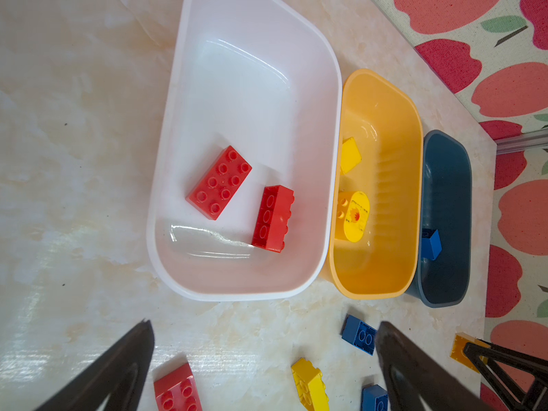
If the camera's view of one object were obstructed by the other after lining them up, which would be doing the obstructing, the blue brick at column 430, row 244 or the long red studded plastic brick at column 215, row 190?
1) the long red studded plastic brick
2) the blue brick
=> 1)
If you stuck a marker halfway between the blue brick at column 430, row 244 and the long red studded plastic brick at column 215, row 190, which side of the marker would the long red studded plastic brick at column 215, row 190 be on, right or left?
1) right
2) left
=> 2)
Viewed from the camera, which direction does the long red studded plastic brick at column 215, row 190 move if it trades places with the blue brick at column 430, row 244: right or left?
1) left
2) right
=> 2)
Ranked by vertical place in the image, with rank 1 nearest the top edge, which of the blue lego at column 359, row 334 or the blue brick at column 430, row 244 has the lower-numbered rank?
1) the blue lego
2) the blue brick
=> 2)
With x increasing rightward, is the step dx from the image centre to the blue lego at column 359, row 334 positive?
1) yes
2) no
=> 1)
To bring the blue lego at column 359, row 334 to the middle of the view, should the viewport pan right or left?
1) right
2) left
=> 1)
